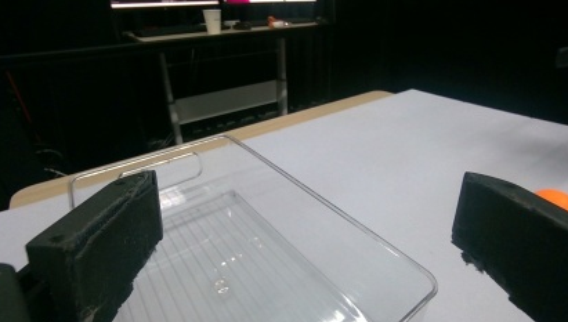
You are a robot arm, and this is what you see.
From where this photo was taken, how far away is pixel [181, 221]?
The depth is 33.0 cm.
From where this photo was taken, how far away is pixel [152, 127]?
The depth is 179.3 cm.
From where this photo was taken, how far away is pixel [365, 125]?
The depth is 55.9 cm.
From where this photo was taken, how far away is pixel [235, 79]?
The depth is 202.8 cm.
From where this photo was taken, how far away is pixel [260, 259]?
The depth is 28.1 cm.
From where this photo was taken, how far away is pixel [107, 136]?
The depth is 138.1 cm.
